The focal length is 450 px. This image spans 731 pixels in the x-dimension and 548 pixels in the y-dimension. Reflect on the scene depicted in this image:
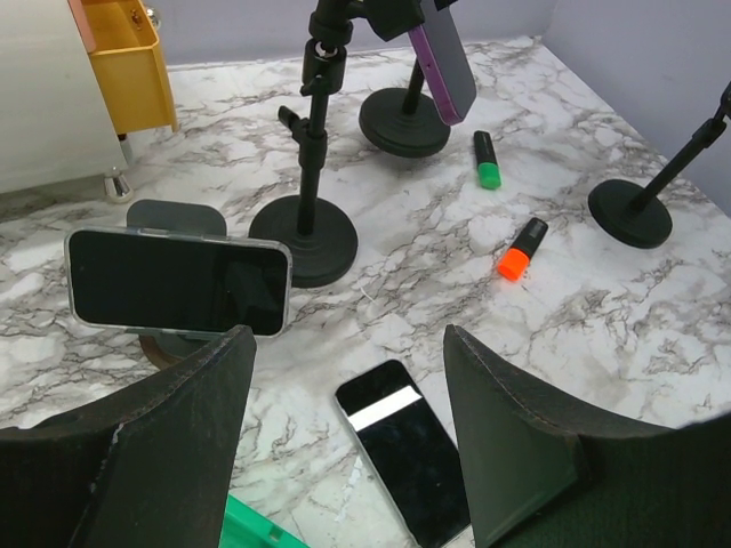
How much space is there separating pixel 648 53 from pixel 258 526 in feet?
2.809

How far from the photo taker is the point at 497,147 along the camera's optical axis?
63.1 cm

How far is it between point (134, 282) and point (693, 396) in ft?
1.766

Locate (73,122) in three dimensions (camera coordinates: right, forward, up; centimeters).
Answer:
(-22.4, 33.6, 11.9)

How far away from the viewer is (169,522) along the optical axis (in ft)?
0.281

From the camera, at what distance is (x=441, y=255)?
0.500 metres

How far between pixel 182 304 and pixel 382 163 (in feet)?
1.082

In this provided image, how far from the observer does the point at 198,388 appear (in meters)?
0.100

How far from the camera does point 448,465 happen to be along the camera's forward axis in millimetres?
367

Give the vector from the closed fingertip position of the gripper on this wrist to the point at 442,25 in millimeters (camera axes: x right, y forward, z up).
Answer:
(48, 102, 163)

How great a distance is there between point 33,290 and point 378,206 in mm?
347

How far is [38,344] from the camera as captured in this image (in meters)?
0.364

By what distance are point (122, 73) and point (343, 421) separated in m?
0.322

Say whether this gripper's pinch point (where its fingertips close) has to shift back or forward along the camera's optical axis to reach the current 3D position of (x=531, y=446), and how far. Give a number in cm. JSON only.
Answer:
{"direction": "back", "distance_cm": 7.9}

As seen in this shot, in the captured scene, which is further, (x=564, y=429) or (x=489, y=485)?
(x=489, y=485)

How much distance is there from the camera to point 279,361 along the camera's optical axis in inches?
15.59

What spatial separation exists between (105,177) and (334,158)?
0.824ft

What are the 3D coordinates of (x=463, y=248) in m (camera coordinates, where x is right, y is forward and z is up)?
(0.107, 0.512, 0.036)

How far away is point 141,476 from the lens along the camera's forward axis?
0.247 ft

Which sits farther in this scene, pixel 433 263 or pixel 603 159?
pixel 603 159

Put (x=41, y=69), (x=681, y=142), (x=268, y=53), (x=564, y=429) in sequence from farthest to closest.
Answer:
1. (x=681, y=142)
2. (x=268, y=53)
3. (x=41, y=69)
4. (x=564, y=429)

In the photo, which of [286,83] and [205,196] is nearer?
[205,196]

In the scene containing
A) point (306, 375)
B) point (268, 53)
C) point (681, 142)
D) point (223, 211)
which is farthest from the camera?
point (681, 142)

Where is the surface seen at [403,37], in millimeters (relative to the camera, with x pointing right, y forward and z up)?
(57, 738, 403)

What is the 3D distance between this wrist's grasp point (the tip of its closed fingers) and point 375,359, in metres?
0.272

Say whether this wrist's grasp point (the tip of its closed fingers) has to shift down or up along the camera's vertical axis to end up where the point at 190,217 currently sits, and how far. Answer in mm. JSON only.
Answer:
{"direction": "up", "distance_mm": 62}

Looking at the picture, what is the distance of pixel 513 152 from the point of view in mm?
632
